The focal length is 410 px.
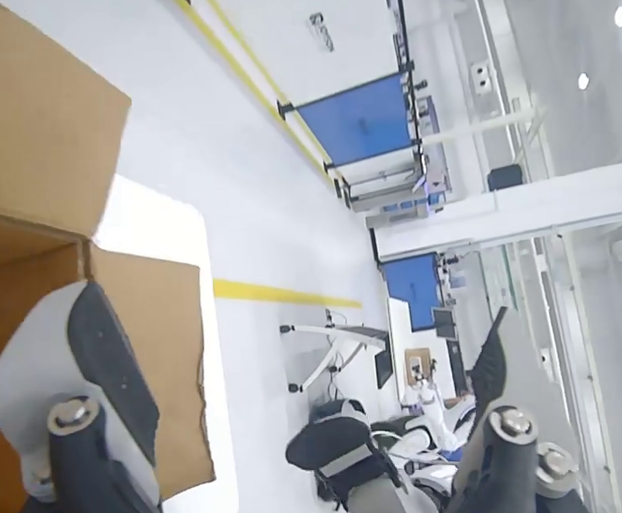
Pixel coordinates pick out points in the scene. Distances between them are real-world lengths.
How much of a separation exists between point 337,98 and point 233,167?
130.0 cm

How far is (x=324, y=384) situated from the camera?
321.2 centimetres

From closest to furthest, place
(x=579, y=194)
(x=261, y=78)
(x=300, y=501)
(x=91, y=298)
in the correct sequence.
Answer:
1. (x=91, y=298)
2. (x=300, y=501)
3. (x=261, y=78)
4. (x=579, y=194)

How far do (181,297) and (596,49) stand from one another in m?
6.553

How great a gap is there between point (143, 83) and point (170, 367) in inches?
73.68

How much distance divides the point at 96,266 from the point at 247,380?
2023mm

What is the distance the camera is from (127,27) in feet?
6.065

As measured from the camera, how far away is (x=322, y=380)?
126.44 inches

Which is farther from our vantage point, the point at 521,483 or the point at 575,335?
the point at 575,335

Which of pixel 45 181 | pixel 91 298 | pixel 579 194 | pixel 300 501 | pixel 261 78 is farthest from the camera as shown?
pixel 579 194

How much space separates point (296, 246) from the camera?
3406mm

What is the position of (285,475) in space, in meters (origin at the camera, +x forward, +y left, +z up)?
(2.344, 0.152, -1.340)

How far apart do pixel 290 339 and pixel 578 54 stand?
548.6 cm

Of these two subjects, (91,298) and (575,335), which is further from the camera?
(575,335)

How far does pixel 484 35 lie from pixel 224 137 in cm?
495.9

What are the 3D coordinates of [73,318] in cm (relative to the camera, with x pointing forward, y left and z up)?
(8.6, 5.2, -1.3)

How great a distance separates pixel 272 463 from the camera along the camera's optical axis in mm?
2236

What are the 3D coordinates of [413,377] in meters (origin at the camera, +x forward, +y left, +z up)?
(2.594, -0.672, -0.794)

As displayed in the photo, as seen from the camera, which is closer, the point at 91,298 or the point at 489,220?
the point at 91,298

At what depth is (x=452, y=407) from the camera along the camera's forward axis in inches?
105.80

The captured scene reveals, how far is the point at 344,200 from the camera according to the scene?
5455mm

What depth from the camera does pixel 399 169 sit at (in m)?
5.078

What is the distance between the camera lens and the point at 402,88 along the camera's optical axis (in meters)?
3.368
